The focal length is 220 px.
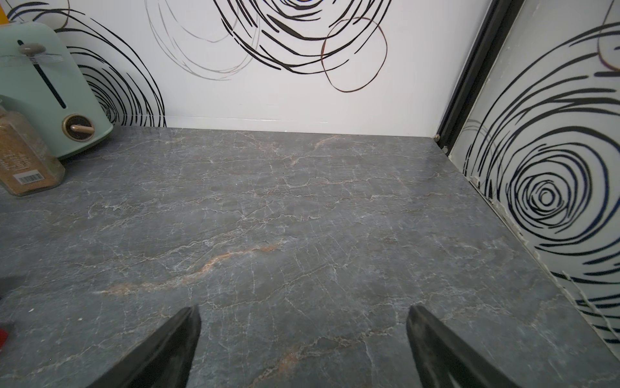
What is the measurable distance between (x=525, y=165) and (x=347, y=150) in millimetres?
250

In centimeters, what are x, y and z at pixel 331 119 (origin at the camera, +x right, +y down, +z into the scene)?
(6.1, -14.9, 47.4)

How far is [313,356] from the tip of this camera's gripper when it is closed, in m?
0.10

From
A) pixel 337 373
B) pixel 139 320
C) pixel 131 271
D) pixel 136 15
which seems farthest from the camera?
pixel 136 15

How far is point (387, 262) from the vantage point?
0.23 meters

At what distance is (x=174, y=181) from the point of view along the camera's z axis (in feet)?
1.04

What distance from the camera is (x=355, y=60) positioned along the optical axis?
414 mm

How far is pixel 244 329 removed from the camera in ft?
0.58

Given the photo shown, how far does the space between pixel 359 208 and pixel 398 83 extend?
290mm

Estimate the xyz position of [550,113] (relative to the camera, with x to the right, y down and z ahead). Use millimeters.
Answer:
(315, -94, 276)

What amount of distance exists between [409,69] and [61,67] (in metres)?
0.56

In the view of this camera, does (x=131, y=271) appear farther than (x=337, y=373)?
Yes

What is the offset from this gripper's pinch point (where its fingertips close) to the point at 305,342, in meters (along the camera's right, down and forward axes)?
(0.001, 0.059, 0.077)

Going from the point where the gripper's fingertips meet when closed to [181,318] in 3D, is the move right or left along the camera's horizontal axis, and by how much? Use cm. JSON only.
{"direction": "left", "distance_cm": 4.8}

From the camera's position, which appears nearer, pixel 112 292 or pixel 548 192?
pixel 112 292

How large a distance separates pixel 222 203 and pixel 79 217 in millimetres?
168

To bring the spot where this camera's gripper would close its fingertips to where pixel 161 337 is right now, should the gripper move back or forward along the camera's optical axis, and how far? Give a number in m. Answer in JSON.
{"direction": "back", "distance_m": 0.021}

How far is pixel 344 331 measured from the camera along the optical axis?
178 millimetres

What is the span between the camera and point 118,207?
278mm

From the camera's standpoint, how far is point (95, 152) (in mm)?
374

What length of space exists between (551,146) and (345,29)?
34.3cm

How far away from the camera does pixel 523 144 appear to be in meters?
0.31

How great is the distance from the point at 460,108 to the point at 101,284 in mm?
579

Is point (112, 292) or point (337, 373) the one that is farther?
point (112, 292)

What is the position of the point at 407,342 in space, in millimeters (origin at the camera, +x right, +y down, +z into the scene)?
(83, 111, 173)

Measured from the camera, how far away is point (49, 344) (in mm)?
167

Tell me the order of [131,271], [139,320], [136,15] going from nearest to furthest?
[139,320] → [131,271] → [136,15]
